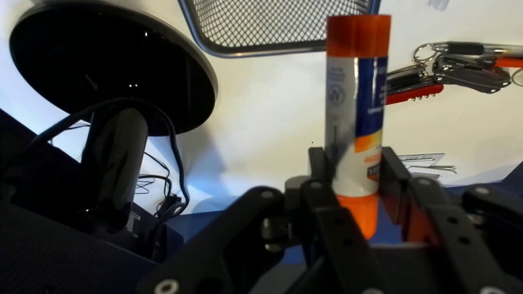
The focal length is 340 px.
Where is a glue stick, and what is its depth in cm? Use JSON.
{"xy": [357, 33], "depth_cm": 12.8}
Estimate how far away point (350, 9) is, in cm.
18.6
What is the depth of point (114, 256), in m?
0.29
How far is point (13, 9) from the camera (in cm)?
28.6
